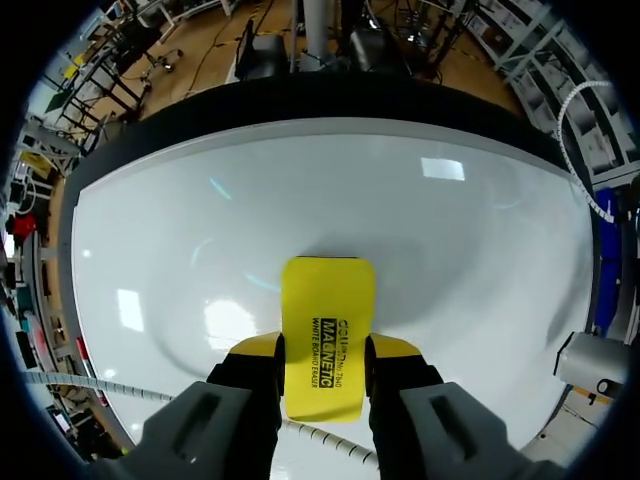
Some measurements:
[request] If you measured from the camera, would the whiteboard seen at 420,221 or the eraser seen at 328,319 be closer?
1: the whiteboard
2: the eraser
[reply] 2
[request] Quick one: depth of pixel 174,218?
1: 273mm
2: 136mm
[reply] 2
[request] In three-dimensional space, how far apart are the eraser seen at 328,319 and the whiteboard seen at 420,221?
1: 56mm
2: 91mm
[reply] 2
